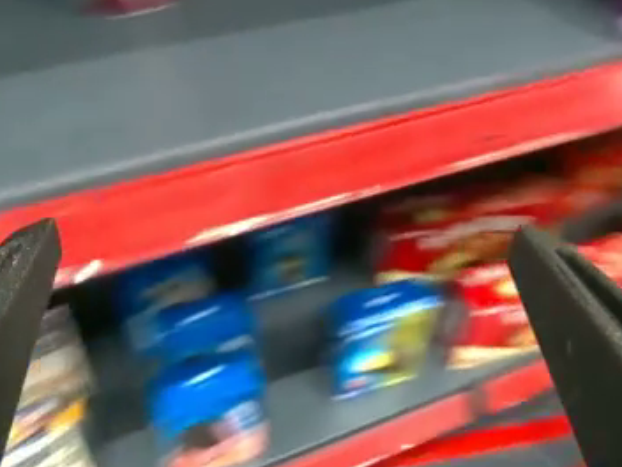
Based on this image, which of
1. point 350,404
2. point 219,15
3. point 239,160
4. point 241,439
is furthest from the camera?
point 350,404

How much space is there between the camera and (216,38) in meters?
0.399

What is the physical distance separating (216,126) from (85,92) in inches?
3.48

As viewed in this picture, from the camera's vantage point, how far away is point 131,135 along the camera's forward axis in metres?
0.310

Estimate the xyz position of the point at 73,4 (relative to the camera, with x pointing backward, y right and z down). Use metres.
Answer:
(-0.432, -0.178, -0.171)

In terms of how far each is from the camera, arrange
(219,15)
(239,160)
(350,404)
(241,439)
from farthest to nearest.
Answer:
(350,404), (241,439), (219,15), (239,160)

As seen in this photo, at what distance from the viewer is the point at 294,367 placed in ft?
2.305

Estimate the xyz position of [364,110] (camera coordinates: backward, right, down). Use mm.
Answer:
(-343, 28, -68)

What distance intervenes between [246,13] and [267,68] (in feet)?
0.265

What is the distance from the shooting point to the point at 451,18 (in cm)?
43.9

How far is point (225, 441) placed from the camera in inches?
22.19

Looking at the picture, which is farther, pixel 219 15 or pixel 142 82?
pixel 219 15

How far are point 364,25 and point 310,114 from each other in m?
0.124

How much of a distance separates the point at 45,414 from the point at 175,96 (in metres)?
0.300

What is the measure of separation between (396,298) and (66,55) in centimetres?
39.0

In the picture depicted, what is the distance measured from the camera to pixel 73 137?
30.7 centimetres

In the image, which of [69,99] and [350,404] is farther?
[350,404]

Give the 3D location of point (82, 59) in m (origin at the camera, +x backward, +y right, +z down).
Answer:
(-0.372, -0.148, -0.112)

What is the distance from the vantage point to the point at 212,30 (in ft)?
1.338

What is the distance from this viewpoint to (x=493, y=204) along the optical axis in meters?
0.762

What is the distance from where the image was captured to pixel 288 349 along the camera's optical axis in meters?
0.717

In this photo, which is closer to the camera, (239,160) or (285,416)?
(239,160)

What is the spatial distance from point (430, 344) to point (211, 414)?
31.7 centimetres
